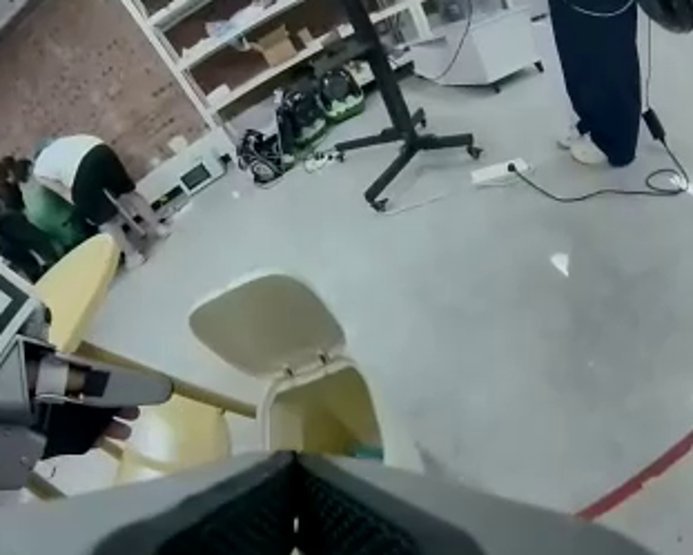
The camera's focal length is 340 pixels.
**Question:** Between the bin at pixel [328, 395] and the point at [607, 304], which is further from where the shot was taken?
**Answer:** the point at [607, 304]

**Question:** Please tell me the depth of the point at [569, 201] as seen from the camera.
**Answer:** about 3.6 feet

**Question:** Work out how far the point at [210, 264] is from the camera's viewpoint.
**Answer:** about 6.1 feet

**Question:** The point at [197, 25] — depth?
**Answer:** about 7.9 feet

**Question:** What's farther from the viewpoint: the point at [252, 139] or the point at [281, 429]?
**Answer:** the point at [252, 139]

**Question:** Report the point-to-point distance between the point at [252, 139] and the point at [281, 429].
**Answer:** about 6.9 feet

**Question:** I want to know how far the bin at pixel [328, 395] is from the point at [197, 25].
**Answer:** about 10.9 feet

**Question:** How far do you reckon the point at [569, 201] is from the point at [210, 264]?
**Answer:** about 5.8 feet

